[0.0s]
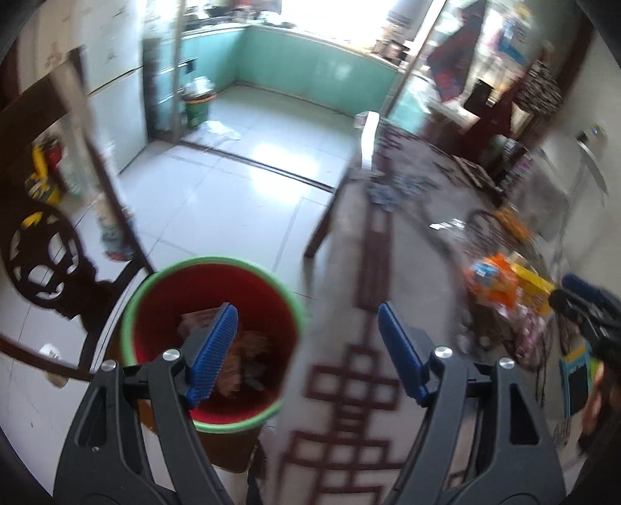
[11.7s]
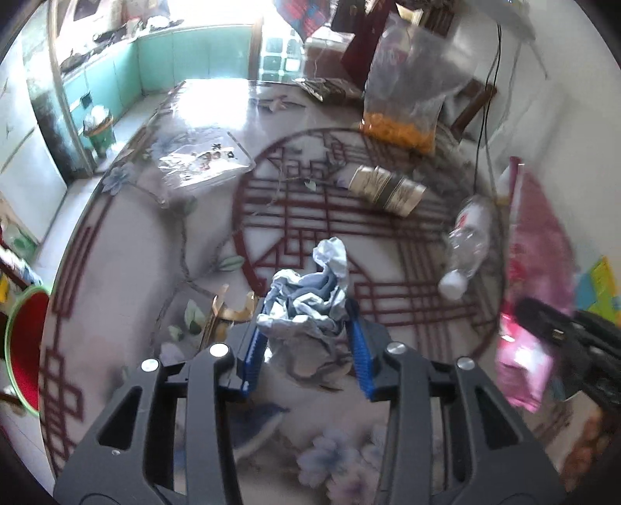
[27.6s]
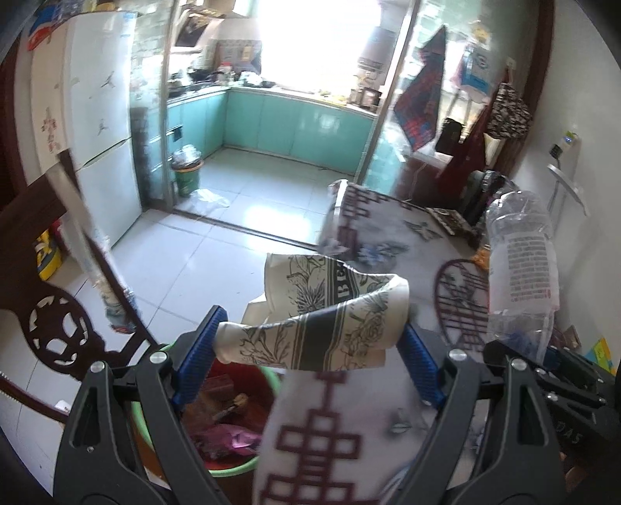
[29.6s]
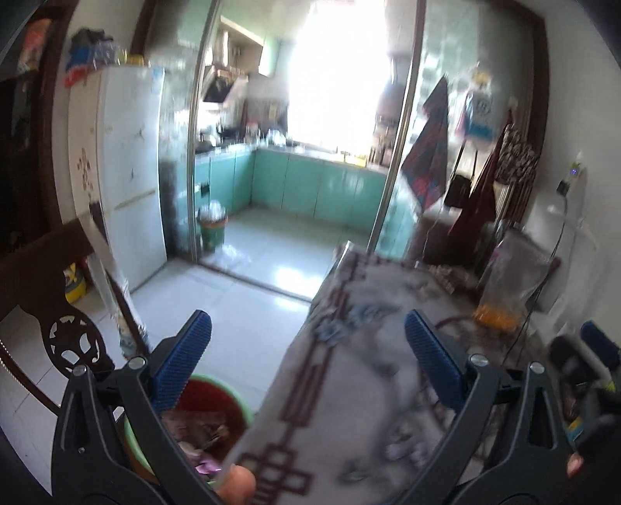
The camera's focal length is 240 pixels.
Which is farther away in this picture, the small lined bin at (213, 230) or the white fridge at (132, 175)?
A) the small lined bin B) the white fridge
A)
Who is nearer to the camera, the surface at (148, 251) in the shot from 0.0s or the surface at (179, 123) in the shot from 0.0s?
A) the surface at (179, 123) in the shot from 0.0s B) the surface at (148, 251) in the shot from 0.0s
B)
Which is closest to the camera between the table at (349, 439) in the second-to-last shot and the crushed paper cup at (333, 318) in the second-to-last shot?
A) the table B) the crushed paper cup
B)
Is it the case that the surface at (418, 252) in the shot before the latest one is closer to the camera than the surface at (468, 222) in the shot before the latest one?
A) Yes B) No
A)
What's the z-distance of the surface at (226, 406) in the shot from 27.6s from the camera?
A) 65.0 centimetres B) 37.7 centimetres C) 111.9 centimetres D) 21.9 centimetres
B)
